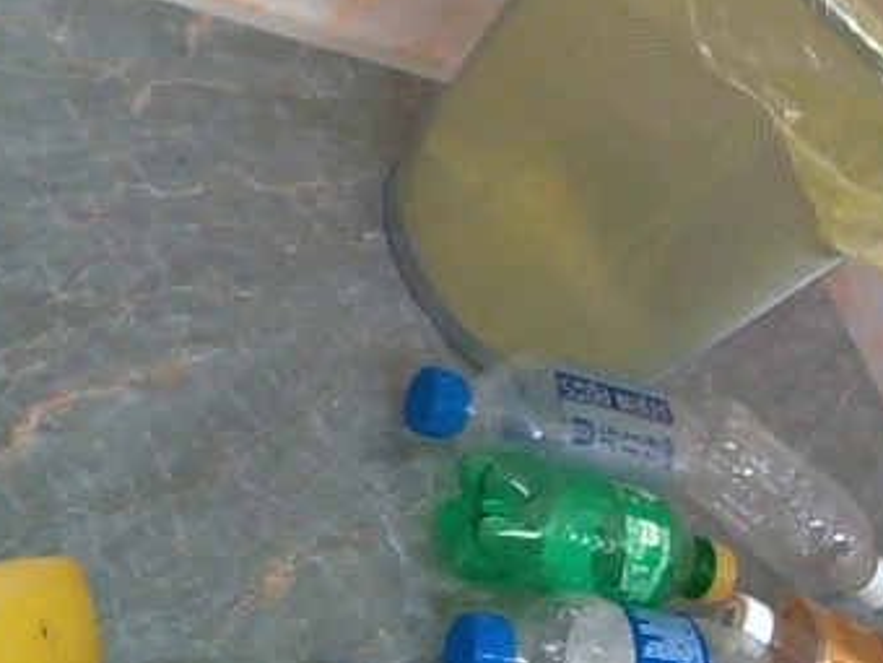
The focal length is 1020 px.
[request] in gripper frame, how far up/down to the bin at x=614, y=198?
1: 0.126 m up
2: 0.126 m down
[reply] 2
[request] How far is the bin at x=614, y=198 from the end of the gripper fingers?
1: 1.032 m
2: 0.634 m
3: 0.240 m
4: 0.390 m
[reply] 4
